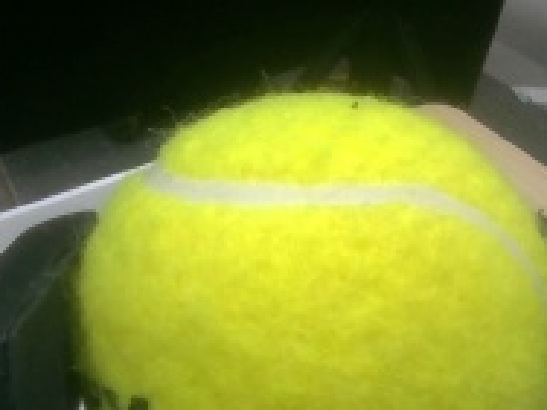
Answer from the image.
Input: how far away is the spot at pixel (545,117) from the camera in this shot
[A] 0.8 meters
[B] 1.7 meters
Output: [B]
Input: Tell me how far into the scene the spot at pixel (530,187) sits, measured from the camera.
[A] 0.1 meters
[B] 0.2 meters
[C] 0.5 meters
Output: [C]
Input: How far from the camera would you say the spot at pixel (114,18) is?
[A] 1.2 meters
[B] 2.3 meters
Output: [A]
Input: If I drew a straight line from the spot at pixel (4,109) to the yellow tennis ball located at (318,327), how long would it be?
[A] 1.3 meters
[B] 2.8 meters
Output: [A]
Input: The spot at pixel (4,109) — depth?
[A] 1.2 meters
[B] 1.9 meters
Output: [A]
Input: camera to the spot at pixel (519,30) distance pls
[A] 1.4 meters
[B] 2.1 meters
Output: [B]
